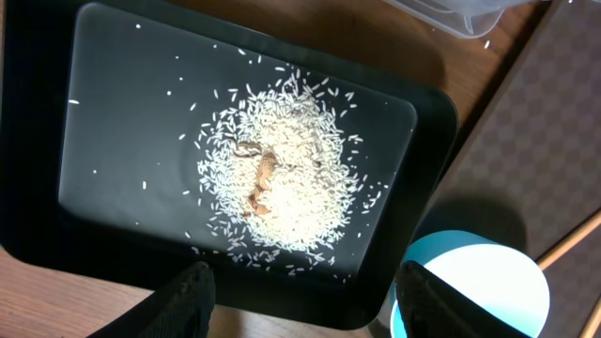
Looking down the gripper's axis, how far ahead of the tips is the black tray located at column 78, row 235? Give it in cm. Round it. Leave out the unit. 12
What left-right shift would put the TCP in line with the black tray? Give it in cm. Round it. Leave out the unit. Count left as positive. 18
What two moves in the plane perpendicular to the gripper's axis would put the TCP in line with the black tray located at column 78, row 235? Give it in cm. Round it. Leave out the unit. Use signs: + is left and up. 18, -8
